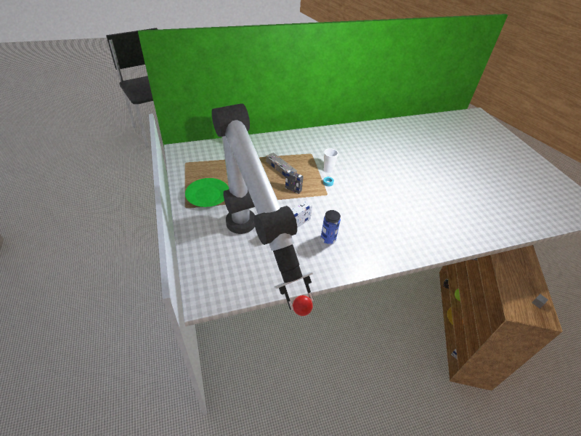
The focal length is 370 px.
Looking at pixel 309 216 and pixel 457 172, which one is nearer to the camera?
pixel 309 216

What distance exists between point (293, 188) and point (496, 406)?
1583 mm

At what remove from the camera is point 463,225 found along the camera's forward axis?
5.341 feet

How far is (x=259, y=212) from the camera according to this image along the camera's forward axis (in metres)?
1.125

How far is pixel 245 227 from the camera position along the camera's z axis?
1501 mm

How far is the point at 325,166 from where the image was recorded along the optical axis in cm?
181.2

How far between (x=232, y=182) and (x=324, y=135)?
2.856 feet

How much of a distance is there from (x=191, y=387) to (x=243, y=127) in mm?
1434

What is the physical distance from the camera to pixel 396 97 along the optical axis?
2.290m

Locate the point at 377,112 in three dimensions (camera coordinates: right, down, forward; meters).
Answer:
(0.546, -0.660, 2.328)

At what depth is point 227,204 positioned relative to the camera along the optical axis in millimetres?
1449

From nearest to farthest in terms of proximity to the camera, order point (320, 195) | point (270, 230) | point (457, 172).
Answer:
point (270, 230)
point (320, 195)
point (457, 172)

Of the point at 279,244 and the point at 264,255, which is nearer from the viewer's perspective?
the point at 279,244

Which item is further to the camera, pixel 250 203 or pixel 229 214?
pixel 229 214

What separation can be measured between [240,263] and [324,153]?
0.695 m

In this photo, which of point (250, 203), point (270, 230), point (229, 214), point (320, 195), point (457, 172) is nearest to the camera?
point (270, 230)

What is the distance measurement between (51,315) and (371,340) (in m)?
1.891

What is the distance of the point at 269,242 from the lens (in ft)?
3.602

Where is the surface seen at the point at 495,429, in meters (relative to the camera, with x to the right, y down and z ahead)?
(1.042, 1.072, 1.882)

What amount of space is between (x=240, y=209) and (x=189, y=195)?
331 mm

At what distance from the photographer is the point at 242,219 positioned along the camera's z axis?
1.494 meters

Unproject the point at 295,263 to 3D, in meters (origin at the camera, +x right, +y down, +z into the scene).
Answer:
(0.016, 0.136, 1.109)

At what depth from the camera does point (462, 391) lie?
2006 mm
